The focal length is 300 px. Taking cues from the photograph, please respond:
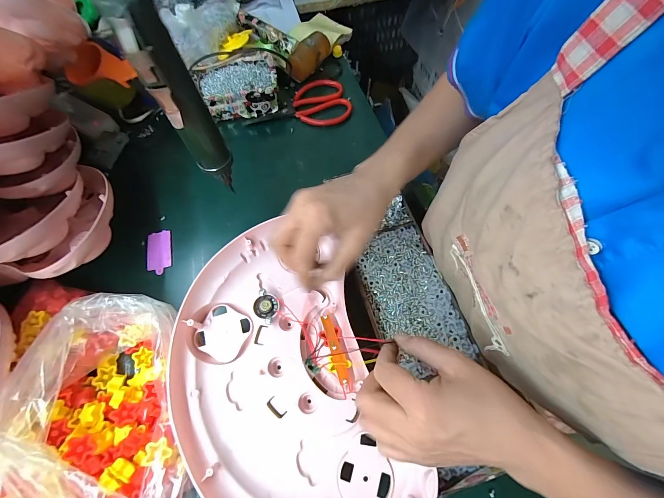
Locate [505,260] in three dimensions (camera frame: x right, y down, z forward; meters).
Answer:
(0.127, 0.008, 0.222)

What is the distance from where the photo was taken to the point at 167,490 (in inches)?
11.00

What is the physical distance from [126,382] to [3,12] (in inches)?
16.76

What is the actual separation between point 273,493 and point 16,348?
1.075 ft

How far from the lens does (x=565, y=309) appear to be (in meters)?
0.189

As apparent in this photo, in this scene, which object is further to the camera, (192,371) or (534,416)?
(192,371)

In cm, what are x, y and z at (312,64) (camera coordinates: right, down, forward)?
(-3.8, -34.5, 55.8)

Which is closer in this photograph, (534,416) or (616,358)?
(616,358)

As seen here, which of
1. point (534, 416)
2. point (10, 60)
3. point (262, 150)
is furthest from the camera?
point (262, 150)

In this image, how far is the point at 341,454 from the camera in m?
0.308

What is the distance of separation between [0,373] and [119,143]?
1.245 feet

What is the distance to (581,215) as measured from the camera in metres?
0.179

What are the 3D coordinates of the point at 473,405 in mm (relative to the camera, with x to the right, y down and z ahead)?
(101, 112, 218)

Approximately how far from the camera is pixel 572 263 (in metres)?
0.181

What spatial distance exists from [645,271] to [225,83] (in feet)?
1.904

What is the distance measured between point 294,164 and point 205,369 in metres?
0.338

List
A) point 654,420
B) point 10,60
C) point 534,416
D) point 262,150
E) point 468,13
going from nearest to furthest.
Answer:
1. point 654,420
2. point 534,416
3. point 10,60
4. point 262,150
5. point 468,13

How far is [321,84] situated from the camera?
57.1 centimetres

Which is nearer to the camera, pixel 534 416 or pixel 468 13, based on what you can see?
pixel 534 416

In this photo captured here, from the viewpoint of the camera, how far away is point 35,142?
0.349 meters

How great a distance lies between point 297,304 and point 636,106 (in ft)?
1.056

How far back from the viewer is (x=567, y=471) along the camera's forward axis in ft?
0.686

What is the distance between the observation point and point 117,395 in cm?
33.7
